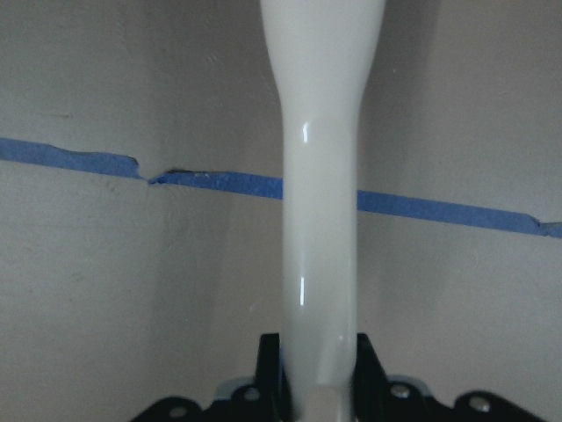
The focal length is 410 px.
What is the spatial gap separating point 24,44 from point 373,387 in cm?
18.5

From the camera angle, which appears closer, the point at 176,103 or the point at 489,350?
the point at 176,103

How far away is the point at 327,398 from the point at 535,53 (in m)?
0.163

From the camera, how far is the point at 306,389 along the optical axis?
0.416ft

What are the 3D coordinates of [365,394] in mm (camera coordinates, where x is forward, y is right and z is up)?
(123, 25, -55)

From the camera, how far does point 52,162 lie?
182 millimetres

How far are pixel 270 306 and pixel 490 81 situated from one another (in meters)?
0.146

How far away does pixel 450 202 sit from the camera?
0.193 m

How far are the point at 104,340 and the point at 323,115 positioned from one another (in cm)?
17.1

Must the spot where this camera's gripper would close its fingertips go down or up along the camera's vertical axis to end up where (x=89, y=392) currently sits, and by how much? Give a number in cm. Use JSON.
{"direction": "down", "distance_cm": 4.2}

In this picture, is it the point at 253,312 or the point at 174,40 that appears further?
the point at 253,312

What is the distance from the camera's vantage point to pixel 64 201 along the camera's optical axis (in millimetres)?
189

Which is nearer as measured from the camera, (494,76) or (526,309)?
(494,76)

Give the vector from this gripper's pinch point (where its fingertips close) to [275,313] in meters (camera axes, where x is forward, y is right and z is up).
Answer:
(0.051, -0.016, 0.006)

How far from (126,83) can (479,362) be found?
0.749 ft

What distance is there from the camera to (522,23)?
0.168 metres

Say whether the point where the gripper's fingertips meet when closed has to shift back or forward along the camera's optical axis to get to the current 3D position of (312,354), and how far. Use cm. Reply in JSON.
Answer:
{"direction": "back", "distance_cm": 3.5}

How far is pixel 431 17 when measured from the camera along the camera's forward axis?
0.166 metres

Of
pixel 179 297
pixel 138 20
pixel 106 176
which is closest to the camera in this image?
pixel 138 20

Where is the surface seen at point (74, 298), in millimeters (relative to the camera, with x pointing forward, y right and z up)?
(206, -105, -43)

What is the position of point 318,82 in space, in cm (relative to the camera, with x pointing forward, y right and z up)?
(11.9, 1.1, 3.8)

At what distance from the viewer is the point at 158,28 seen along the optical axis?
0.542 ft

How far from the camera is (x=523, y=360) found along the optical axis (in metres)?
0.225

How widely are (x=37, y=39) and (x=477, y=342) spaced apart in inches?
10.04

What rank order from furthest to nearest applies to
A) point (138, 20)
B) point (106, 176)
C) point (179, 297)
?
point (179, 297) → point (106, 176) → point (138, 20)

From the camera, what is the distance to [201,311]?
0.210m

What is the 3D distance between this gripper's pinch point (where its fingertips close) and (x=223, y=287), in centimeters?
6.5
